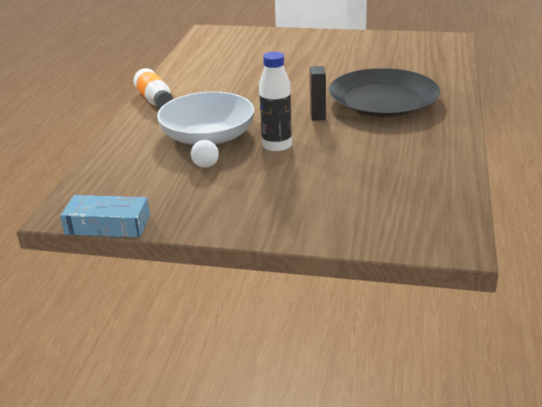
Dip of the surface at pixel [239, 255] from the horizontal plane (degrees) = 88
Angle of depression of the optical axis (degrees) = 32
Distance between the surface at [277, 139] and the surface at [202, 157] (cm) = 12.2
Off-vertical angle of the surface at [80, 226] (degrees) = 0
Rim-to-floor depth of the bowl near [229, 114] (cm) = 3.6
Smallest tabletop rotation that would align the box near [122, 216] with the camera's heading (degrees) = 82
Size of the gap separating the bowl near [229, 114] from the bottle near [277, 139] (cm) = 1.9
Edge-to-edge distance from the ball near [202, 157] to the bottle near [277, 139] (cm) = 7.9
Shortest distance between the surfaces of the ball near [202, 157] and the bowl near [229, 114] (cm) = 1.2
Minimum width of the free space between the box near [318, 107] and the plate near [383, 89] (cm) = 1.5
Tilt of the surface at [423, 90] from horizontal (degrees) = 33
